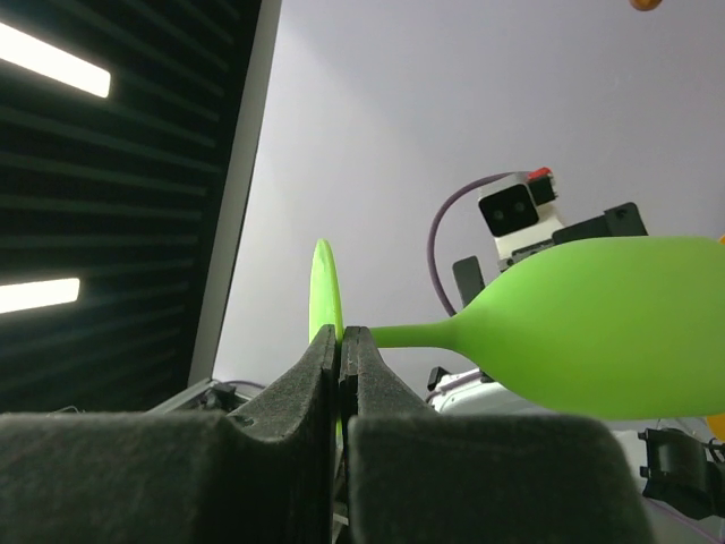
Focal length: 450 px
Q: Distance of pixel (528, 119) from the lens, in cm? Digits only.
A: 81.5
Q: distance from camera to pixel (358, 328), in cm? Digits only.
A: 13.6
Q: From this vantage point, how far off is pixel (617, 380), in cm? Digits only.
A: 16.3
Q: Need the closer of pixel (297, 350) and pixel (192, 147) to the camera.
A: pixel (297, 350)
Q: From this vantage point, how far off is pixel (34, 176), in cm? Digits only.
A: 161.5
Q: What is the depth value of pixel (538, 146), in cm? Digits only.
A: 81.7
